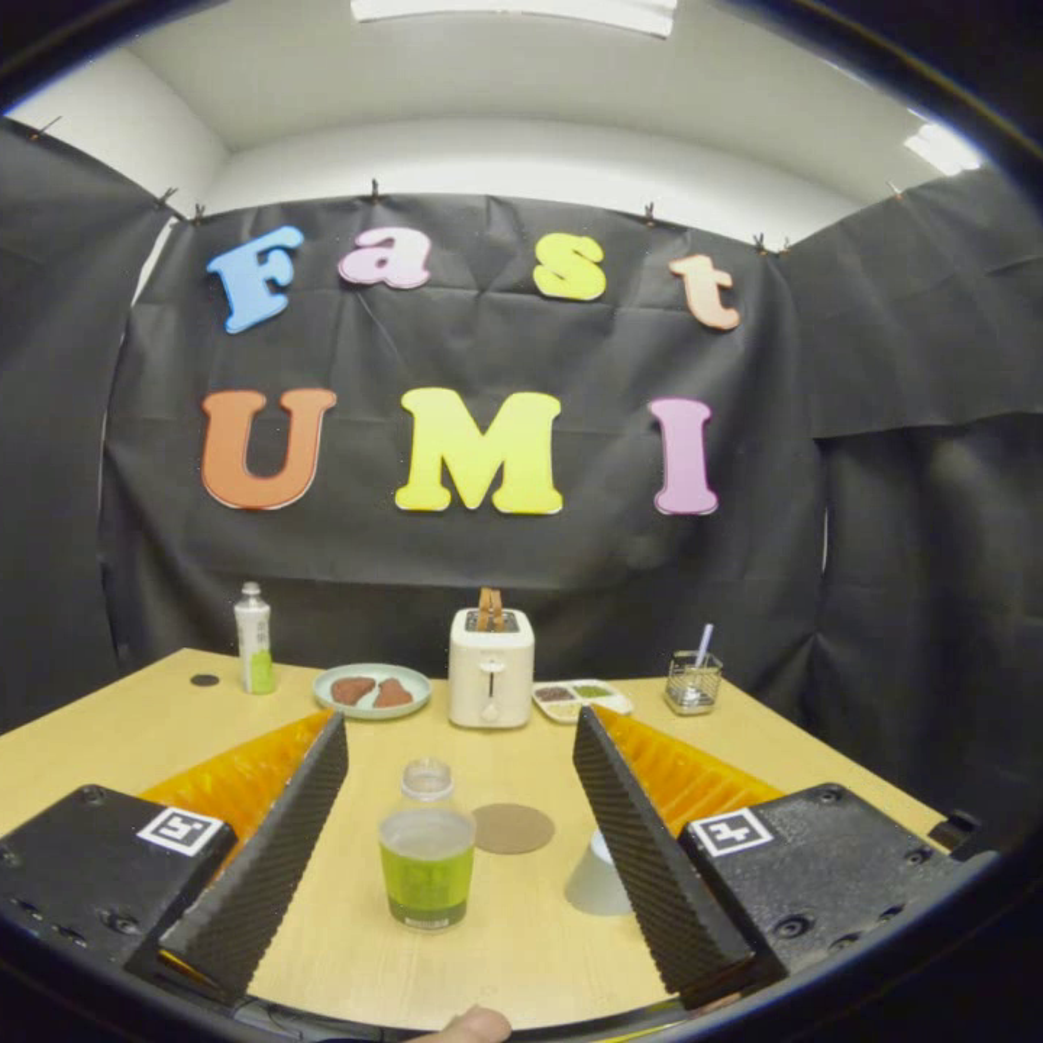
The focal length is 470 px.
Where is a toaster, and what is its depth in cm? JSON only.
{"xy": [491, 667], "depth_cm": 62.8}
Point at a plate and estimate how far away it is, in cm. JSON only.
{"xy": [373, 691], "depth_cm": 73.2}
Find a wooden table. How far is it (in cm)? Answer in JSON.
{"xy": [96, 740], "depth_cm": 39.8}
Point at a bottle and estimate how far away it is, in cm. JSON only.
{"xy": [428, 856], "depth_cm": 20.5}
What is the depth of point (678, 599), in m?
0.93
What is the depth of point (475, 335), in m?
0.96
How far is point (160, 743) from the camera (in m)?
0.45
